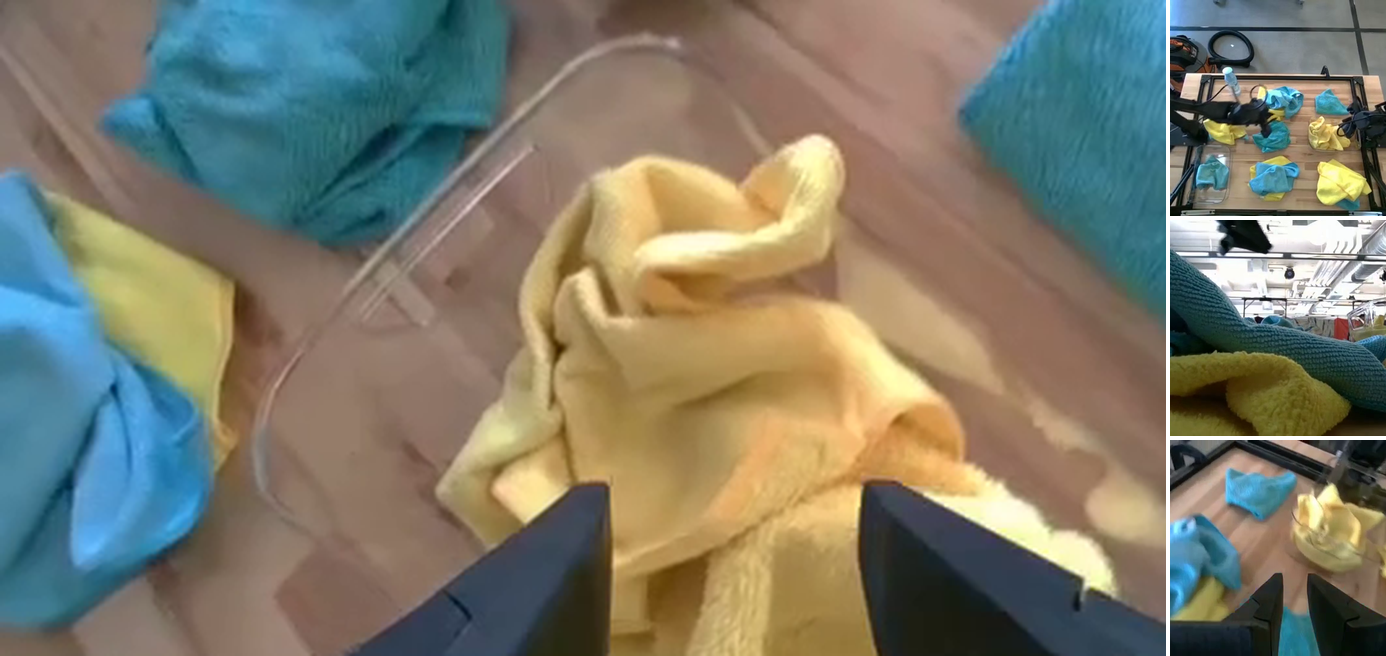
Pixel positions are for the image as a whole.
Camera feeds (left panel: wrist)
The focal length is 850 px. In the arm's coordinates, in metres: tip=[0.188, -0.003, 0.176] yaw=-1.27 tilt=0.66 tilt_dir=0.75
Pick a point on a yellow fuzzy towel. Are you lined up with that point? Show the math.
Yellow fuzzy towel: pixel (705, 398)
Where the gripper would land if lowered straight down: (881, 551)
Gap right in the picture ≈ -0.045 m
Gap up in the picture ≈ 0.044 m
Picture right, in the arm's axes = (cos(yaw), sin(yaw)) = (cos(-1.27), sin(-1.27)) = (0.296, -0.955)
Picture up, in the arm's axes = (-sin(yaw), cos(yaw)) = (0.955, 0.296)
Move = gap right × picture right + gap up × picture up = -0.045 × (0.296, -0.955) + 0.044 × (0.955, 0.296) = (0.029, 0.056) m
Target = tip + move = (0.188, -0.003) + (0.029, 0.056) = (0.217, 0.053) m
Length of the move = √(0.029² + 0.056²) = 0.063 m
Lined up (within 0.02 m)? 0.063 ≥ 0.02, so no
